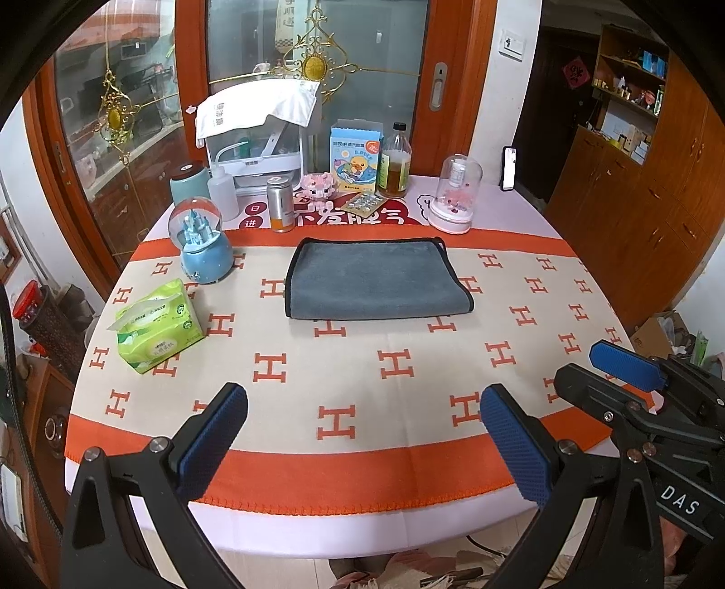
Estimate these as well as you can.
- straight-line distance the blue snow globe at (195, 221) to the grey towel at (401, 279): 36.6 cm
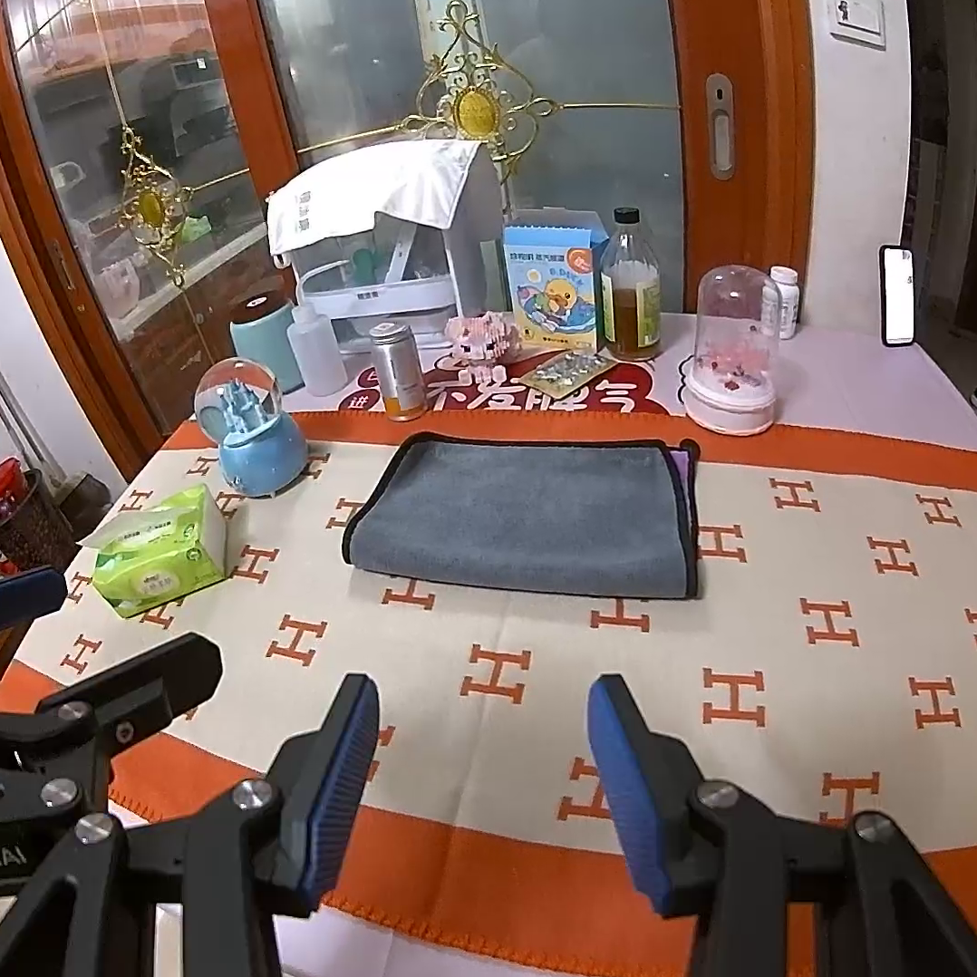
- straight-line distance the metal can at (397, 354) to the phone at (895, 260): 74.4 cm
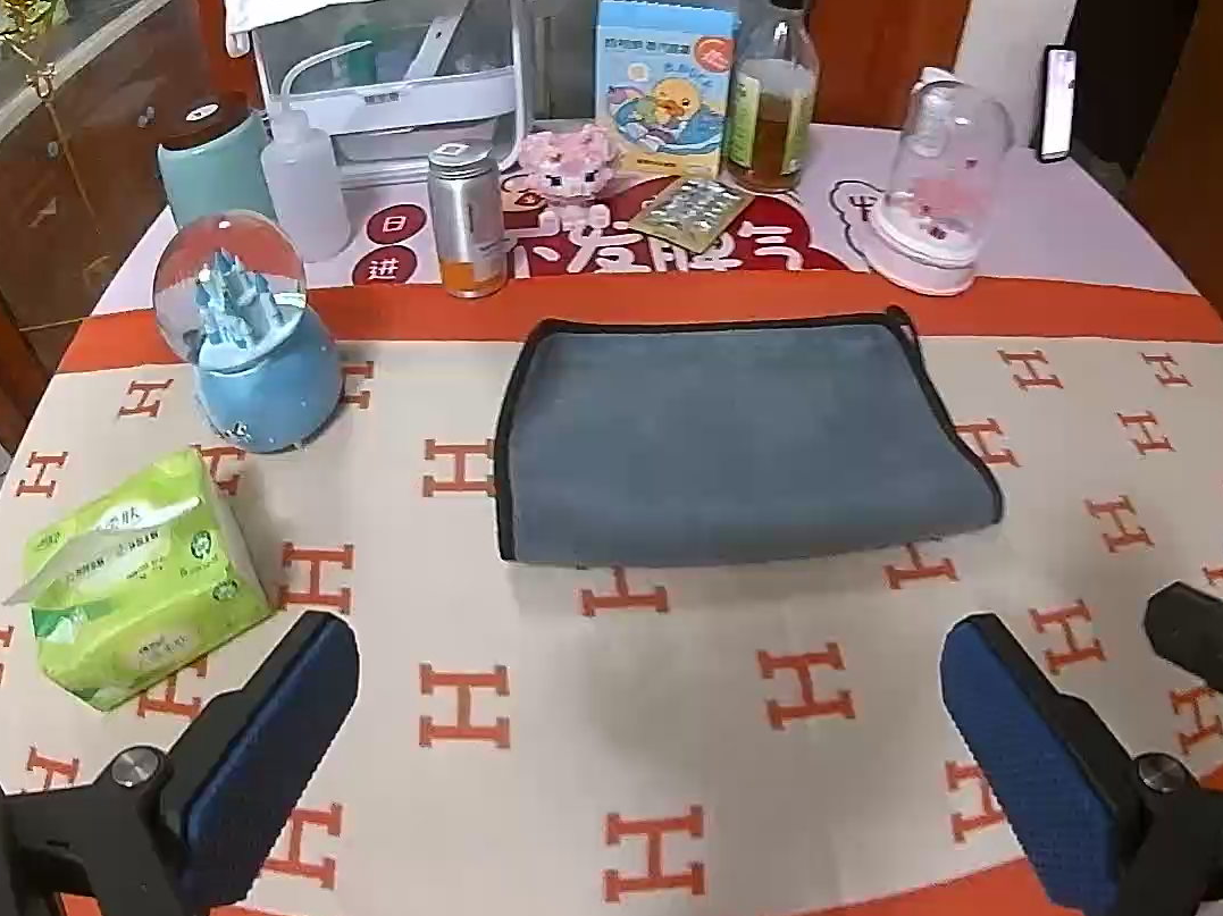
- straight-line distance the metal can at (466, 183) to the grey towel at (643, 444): 21.8 cm
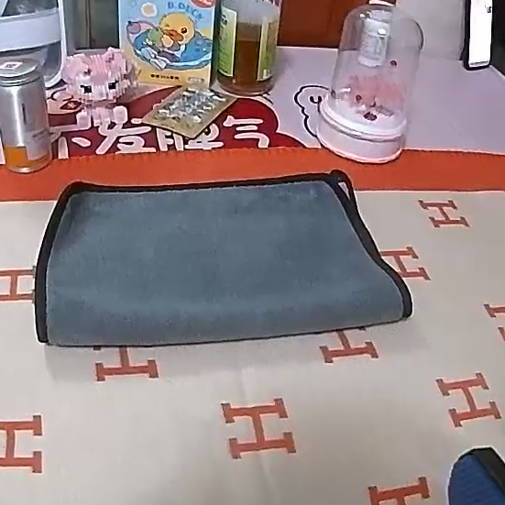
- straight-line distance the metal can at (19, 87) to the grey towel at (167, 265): 23.1 cm
